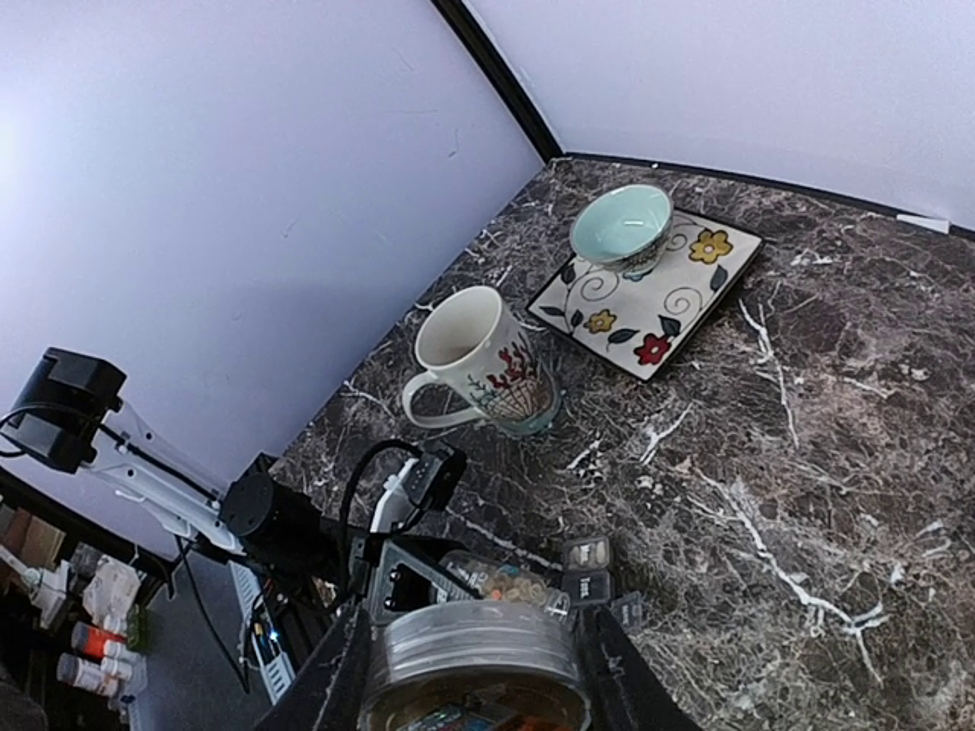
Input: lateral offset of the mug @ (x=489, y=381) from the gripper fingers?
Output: Measured sideways from the fingers, the position of the mug @ (x=489, y=381) is 0.013 m to the right.
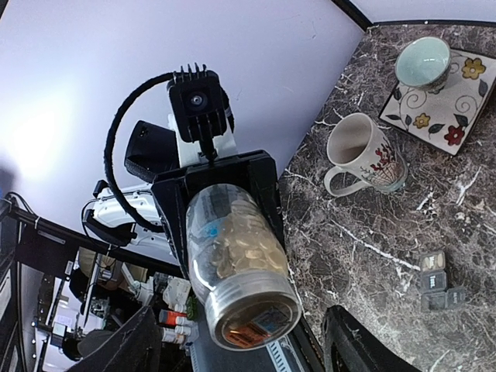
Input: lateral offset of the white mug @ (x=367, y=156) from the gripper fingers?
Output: Measured sideways from the fingers, the position of the white mug @ (x=367, y=156) is 0.181 m to the right.
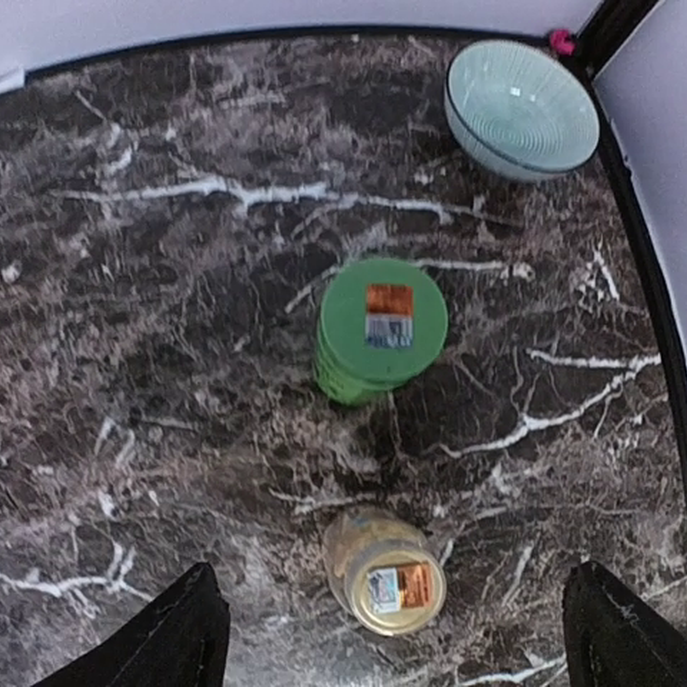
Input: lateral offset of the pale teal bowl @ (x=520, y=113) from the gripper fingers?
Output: Measured sideways from the fingers, the position of the pale teal bowl @ (x=520, y=113) is 0.089 m to the right.
